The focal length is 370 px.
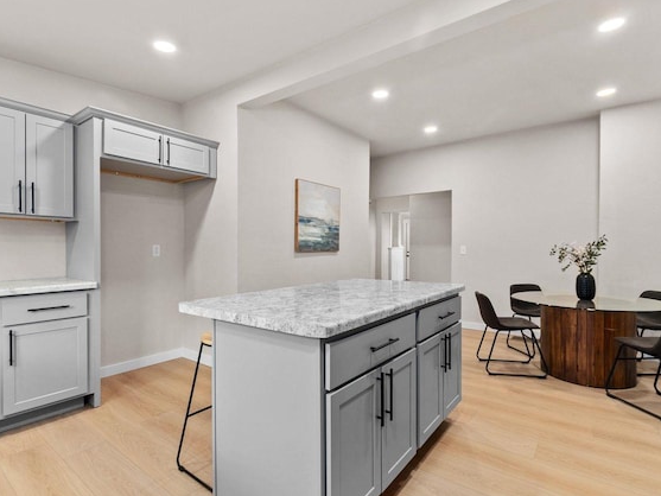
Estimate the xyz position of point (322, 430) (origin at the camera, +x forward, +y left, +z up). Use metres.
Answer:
(1.34, 0.03, -0.66)

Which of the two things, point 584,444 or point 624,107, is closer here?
point 584,444

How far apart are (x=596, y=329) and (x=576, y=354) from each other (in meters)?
0.28

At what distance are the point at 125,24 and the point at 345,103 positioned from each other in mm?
2186

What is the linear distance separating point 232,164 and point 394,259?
5.77 metres

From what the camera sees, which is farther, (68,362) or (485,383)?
(485,383)

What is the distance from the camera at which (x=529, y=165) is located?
4995mm

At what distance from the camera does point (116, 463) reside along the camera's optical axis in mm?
2111

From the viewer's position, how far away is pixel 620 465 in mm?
2085

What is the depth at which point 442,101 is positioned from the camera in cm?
402

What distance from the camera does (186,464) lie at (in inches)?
82.5

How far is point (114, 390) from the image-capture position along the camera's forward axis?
10.4 ft

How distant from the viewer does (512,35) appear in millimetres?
2745

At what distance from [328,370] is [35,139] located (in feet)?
9.54

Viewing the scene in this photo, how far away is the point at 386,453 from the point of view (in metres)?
1.68

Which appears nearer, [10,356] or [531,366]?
[10,356]

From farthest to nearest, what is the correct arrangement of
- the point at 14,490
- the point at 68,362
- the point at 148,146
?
the point at 148,146
the point at 68,362
the point at 14,490

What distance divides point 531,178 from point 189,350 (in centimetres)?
477

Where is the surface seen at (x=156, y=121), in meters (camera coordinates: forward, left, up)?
(3.86, 1.81, 1.31)

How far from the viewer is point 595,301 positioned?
348cm

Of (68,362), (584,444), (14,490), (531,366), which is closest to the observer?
(14,490)

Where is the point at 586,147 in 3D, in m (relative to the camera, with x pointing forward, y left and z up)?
(4.59, -3.14, 1.23)

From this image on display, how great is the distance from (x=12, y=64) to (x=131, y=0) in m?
1.46
